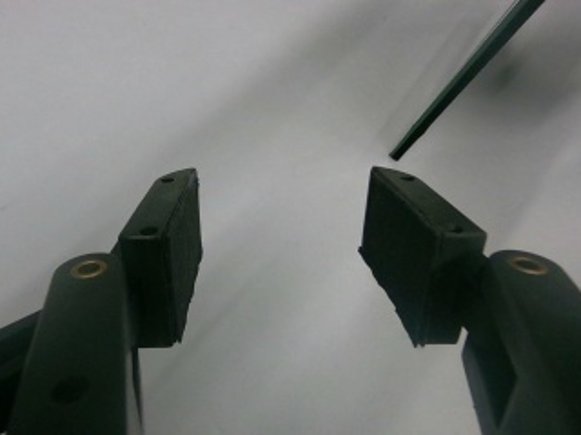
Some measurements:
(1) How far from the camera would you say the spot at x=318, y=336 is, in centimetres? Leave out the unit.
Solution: 15.7
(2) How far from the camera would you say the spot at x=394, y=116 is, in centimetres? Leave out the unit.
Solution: 21.9
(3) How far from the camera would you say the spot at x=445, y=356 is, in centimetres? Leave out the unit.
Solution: 17.0
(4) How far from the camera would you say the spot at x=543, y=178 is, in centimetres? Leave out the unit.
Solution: 23.4
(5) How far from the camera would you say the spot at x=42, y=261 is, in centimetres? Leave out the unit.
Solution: 13.6
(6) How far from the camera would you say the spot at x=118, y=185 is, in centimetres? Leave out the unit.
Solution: 15.6
